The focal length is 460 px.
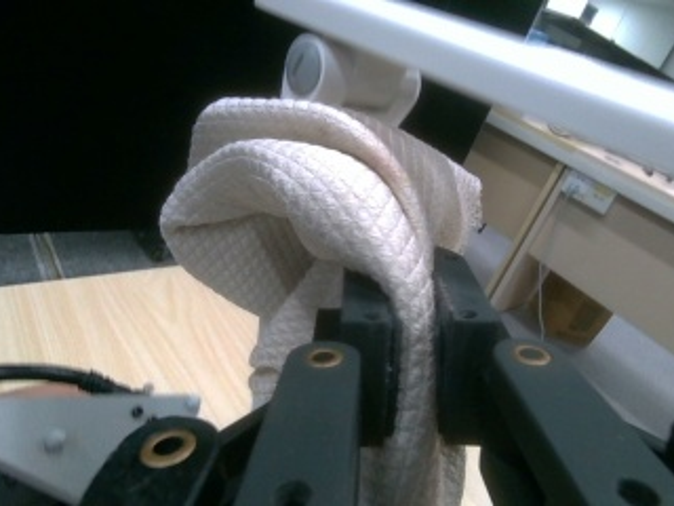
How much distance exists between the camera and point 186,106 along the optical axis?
125.0cm

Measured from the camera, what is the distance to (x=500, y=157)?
5.723 ft

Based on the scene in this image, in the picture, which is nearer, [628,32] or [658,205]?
[658,205]

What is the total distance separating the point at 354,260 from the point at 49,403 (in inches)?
4.89

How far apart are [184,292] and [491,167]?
5.130 ft

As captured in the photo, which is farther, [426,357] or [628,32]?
[628,32]

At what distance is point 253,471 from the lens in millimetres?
49

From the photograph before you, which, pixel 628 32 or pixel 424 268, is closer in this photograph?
pixel 424 268

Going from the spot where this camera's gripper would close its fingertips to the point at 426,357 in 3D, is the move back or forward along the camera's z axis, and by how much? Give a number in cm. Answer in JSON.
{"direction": "back", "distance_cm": 3.2}

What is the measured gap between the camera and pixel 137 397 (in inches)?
6.99

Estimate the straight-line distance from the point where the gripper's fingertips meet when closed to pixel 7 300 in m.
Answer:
0.406

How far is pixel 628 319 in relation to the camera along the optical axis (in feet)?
4.870

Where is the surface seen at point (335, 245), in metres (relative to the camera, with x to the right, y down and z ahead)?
(0.000, -0.001, 0.086)

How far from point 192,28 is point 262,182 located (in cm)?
124.0

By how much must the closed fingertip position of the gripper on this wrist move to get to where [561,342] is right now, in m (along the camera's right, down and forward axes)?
(0.938, 0.373, 1.779)

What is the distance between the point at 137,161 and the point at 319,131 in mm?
1319

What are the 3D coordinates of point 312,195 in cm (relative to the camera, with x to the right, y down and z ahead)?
(-0.4, -1.1, 8.4)

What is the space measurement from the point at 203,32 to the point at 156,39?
0.375 ft

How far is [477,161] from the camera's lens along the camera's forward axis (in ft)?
5.991

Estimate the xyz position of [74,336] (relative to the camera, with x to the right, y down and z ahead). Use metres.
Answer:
(-0.214, 0.068, 0.384)

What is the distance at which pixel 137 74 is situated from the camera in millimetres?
1147

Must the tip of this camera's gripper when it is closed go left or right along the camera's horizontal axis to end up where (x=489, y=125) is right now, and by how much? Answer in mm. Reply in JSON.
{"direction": "right", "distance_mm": 584}

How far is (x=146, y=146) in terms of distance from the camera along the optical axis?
126.0 cm

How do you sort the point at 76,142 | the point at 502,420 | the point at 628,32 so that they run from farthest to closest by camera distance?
the point at 628,32, the point at 76,142, the point at 502,420

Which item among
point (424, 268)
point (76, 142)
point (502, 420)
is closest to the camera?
point (502, 420)

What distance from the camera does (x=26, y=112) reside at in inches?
42.14

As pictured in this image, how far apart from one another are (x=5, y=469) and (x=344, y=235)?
128 mm
